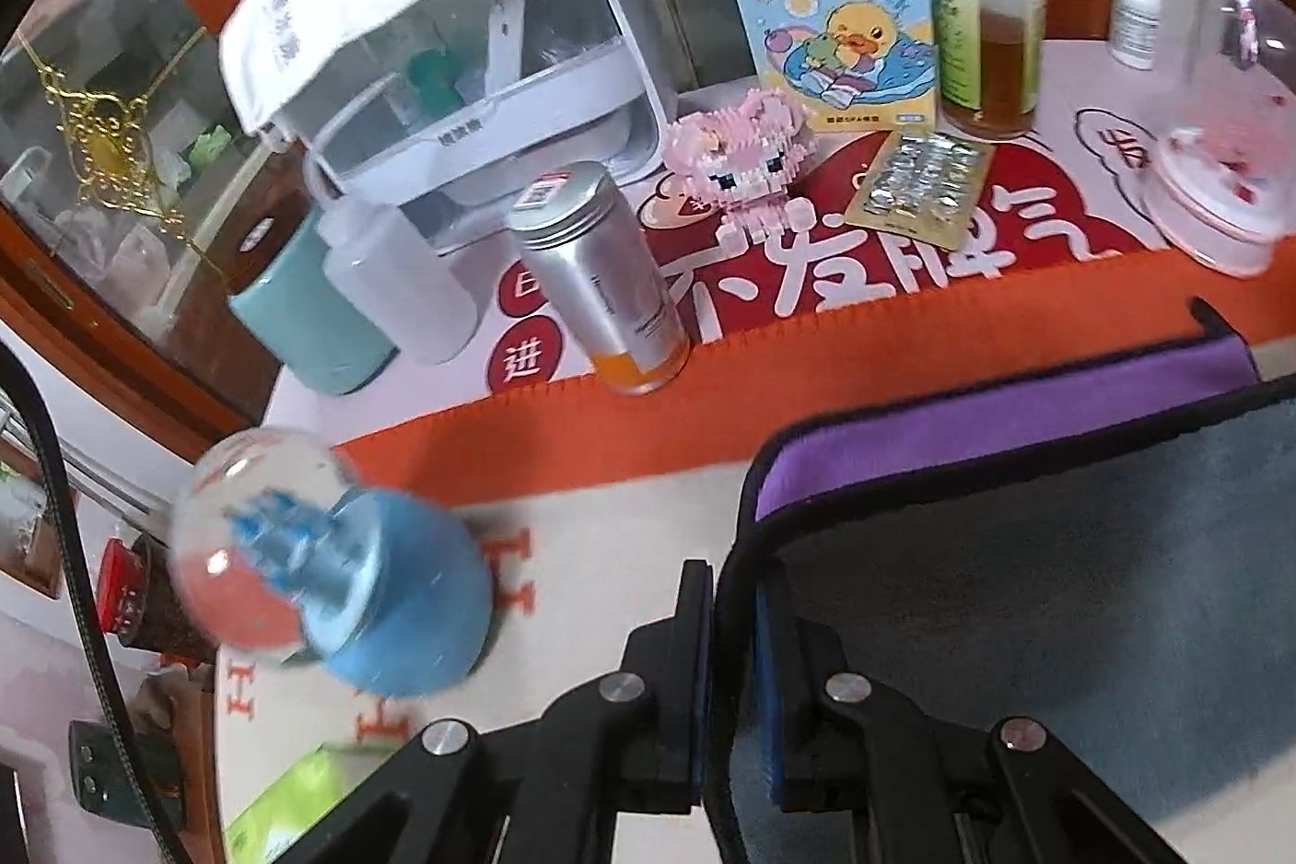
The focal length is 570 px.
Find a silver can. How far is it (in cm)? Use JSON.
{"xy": [605, 282], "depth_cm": 22.9}
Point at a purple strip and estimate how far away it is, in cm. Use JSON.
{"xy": [1001, 420], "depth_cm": 22.8}
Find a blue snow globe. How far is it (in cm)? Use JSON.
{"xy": [338, 567], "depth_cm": 18.5}
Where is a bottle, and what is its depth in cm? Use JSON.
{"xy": [992, 24], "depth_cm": 24.6}
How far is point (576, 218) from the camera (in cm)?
20.3
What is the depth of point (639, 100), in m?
0.35
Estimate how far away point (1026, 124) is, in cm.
31.2
